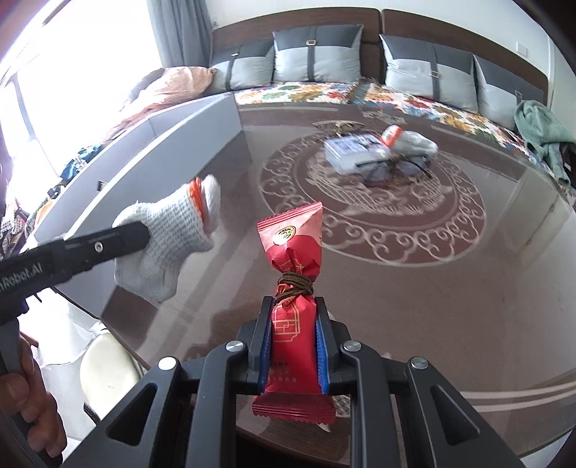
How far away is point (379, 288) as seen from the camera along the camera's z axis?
7.76 inches

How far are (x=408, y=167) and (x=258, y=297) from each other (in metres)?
0.305

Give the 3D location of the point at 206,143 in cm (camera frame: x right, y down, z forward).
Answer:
(-16.3, -19.8, 36.8)

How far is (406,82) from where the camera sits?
826mm

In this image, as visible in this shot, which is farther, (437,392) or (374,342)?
(374,342)

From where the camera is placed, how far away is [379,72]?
38.17 inches

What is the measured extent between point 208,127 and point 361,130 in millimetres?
312

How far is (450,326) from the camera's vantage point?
0.160 m

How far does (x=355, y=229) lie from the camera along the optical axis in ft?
0.802

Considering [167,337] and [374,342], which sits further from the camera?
[167,337]

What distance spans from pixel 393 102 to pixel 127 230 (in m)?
1.033

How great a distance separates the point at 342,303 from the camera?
194 millimetres

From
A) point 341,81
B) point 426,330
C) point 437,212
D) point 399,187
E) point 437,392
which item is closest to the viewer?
point 437,392

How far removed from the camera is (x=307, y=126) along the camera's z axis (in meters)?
0.441

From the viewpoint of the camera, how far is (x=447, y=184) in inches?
11.07

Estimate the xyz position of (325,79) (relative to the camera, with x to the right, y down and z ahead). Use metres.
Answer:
(0.197, -0.991, 1.024)

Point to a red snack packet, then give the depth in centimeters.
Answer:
(293, 288), 11.5 centimeters

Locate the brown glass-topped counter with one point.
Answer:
[450, 295]

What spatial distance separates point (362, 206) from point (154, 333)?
286 millimetres
